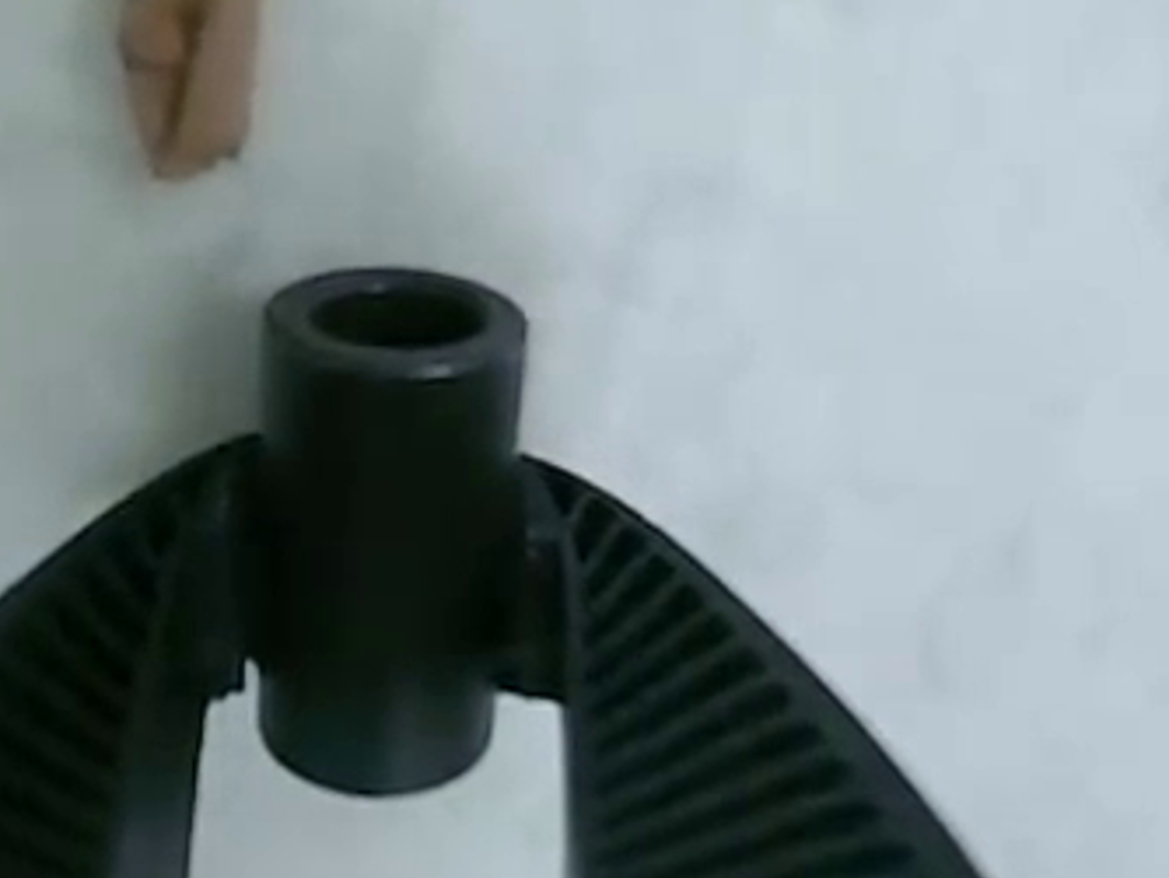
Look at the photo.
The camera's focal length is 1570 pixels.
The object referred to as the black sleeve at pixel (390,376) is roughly 3.9 cm long.
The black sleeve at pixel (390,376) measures 1.9 cm across.
